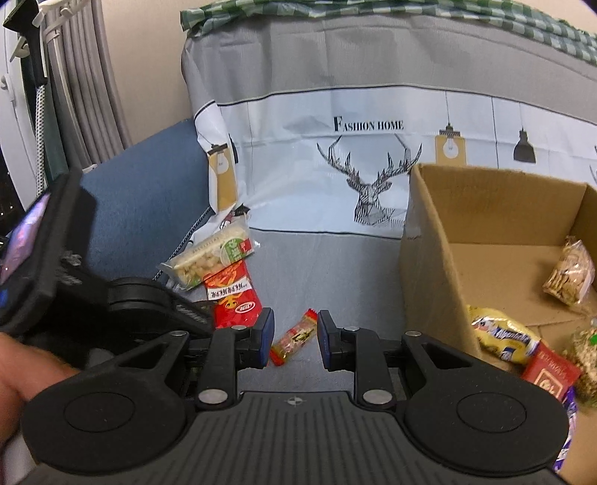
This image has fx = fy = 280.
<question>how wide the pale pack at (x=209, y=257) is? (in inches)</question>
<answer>2 in</answer>
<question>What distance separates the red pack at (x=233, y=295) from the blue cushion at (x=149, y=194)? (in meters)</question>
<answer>0.17 m</answer>
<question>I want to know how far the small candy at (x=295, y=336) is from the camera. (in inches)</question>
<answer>10 in</answer>
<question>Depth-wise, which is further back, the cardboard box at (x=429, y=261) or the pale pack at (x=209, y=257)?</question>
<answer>the pale pack</answer>
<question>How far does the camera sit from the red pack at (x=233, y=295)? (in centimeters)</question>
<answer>32 cm</answer>
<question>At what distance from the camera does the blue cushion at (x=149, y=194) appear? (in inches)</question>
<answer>13 in</answer>
